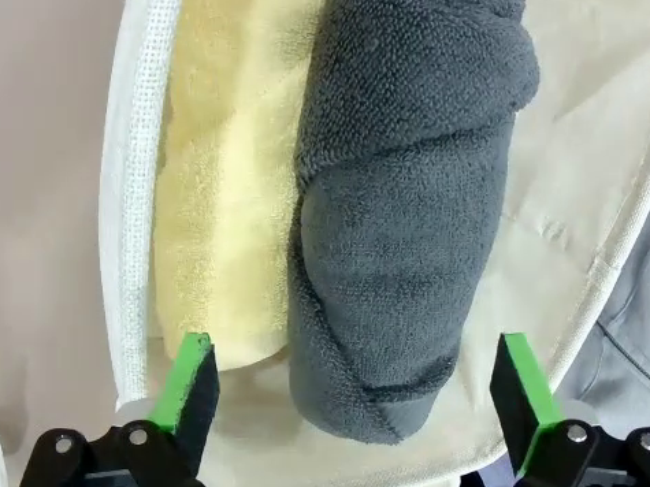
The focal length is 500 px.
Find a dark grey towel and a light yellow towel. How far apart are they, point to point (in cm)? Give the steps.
Dark grey towel: pixel (403, 189), depth: about 15.5 cm
Light yellow towel: pixel (231, 160), depth: about 17.7 cm
Difference across the image: about 6.2 cm
Depth difference = 17.7 - 15.5 = 2.2 cm
Distance = sqrt(difference across the image^2 + depth difference^2) = sqrt(6.2^2 + 2.2^2) = 6.6 cm
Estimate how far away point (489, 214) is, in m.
0.169
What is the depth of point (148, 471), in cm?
8.0
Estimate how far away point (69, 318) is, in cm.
25.8
